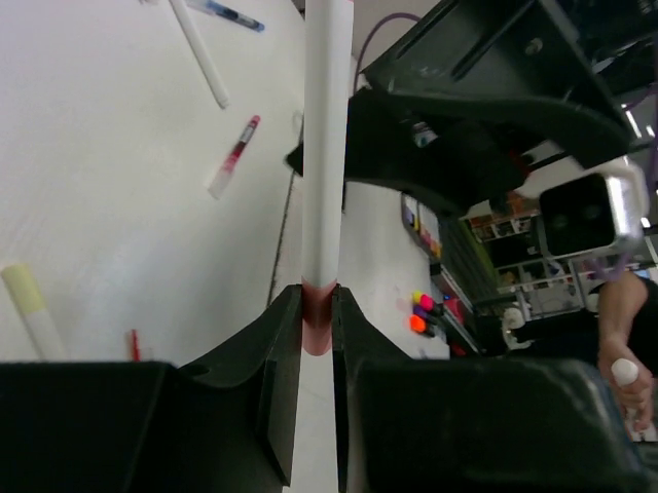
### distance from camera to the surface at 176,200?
35.9 centimeters

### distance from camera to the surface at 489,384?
3.3 centimeters

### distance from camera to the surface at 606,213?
21.4 centimeters

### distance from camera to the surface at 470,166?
23.6 centimeters

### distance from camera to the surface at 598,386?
3.3 centimeters

